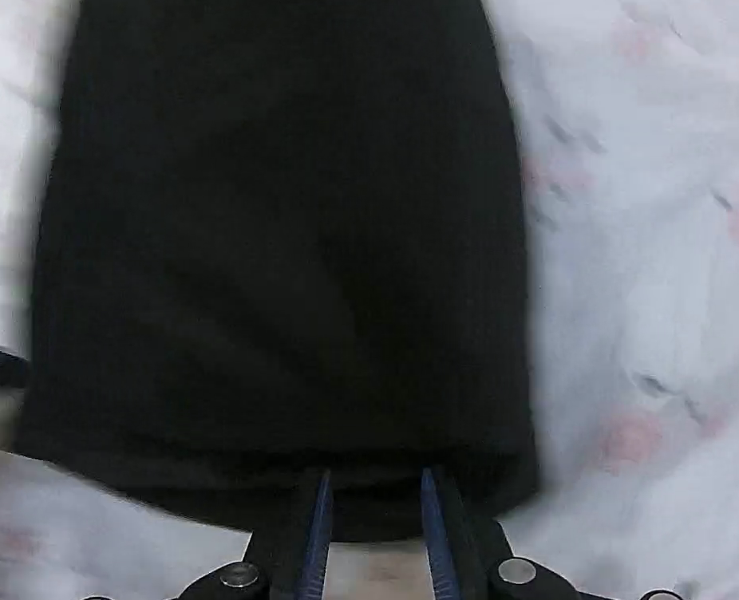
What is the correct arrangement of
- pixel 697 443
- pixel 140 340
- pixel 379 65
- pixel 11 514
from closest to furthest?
pixel 697 443, pixel 379 65, pixel 140 340, pixel 11 514

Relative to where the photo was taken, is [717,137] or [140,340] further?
[140,340]

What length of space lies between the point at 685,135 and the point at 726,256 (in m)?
0.043

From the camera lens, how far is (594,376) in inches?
5.43

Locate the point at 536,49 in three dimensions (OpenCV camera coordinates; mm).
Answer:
(59, -92, 154)

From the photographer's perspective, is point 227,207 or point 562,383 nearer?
point 562,383

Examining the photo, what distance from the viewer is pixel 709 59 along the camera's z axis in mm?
131

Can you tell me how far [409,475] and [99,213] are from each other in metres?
0.177

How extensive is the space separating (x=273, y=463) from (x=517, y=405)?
0.086 metres

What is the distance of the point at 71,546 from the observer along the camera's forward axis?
20.1 cm

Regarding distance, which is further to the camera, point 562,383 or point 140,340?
point 140,340

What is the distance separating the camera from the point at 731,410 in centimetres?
12.0

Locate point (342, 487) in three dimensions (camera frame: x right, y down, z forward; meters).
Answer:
(-0.009, 0.062, 0.153)

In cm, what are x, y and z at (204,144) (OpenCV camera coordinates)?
(-6.5, -6.4, 18.3)

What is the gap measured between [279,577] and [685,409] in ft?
0.412

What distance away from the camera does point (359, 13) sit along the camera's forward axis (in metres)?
0.166

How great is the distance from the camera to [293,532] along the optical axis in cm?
8.8

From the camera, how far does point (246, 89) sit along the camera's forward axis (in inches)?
7.06

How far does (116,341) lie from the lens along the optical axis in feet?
0.622

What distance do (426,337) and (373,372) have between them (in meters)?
0.021

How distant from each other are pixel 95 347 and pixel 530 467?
0.601ft

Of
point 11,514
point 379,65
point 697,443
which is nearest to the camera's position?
point 697,443

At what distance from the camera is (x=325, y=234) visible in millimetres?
163
